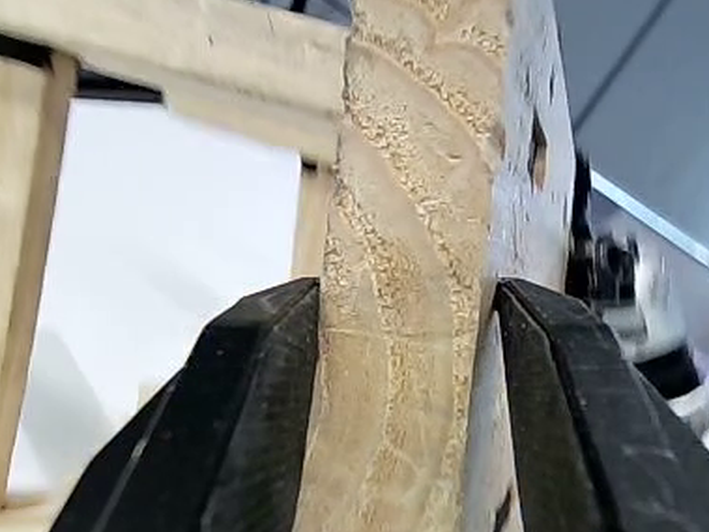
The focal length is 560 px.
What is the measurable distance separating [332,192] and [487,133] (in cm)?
2.8

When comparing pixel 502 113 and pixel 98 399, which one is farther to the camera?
pixel 98 399

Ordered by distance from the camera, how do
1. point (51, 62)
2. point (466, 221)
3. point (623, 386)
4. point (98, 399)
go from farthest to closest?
1. point (98, 399)
2. point (51, 62)
3. point (466, 221)
4. point (623, 386)

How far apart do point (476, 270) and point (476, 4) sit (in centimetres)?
4.7

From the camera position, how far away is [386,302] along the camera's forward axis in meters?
0.095

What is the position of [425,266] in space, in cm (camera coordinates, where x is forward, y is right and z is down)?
(9.3, 1.2, 0.0)

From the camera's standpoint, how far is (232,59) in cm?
13.8

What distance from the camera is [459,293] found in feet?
0.300

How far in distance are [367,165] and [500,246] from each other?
1.09 inches

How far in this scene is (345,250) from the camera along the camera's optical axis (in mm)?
97

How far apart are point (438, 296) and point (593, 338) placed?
0.086ft

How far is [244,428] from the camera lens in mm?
65

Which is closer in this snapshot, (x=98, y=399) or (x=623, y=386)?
(x=623, y=386)

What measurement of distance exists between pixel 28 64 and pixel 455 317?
13.5 cm

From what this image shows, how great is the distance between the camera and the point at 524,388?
81mm

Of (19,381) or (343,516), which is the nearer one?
(343,516)

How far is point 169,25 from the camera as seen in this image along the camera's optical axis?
140mm

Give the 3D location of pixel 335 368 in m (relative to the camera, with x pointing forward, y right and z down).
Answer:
(0.097, -0.003, 0.017)

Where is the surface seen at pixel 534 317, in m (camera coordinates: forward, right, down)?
(0.082, 0.027, 0.008)

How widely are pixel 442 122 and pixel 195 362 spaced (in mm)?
54

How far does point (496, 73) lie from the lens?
0.093m

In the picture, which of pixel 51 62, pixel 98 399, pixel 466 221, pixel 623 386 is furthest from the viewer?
pixel 98 399

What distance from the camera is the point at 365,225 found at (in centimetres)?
9.6
